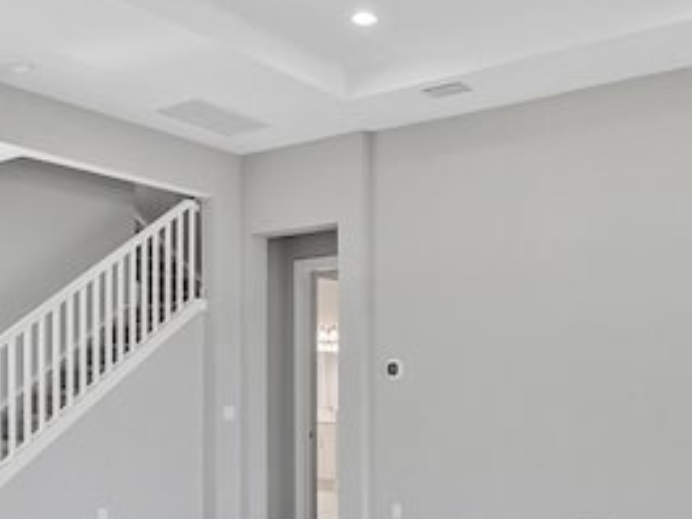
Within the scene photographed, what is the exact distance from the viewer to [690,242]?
560 centimetres

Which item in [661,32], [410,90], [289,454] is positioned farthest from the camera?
[289,454]

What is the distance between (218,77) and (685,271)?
3146 millimetres

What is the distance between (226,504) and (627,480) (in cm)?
334

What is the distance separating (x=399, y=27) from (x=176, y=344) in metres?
3.13

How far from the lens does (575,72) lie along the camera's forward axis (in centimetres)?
583

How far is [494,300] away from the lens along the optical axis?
21.1ft

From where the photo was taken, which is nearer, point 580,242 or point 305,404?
point 580,242

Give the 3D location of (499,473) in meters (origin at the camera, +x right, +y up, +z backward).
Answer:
(1.08, -1.50, -6.21)

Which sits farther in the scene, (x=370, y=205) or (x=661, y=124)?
(x=370, y=205)

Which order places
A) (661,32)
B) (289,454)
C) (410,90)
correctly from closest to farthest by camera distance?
1. (661,32)
2. (410,90)
3. (289,454)

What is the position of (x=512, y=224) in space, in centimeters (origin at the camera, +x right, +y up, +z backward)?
(117, 23, -641)

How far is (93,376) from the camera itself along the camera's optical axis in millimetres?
7019

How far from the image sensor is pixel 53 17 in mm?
5134

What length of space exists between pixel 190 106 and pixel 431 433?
9.40 feet

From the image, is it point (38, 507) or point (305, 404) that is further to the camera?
point (305, 404)

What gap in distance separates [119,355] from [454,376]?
2.60 meters

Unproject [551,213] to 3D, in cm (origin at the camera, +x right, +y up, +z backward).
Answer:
(141, 30, -623)

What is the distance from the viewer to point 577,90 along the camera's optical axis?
619 centimetres

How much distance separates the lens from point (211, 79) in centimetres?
602

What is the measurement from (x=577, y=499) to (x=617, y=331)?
1139 millimetres

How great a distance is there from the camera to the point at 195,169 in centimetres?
751

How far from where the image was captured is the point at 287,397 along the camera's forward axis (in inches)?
321
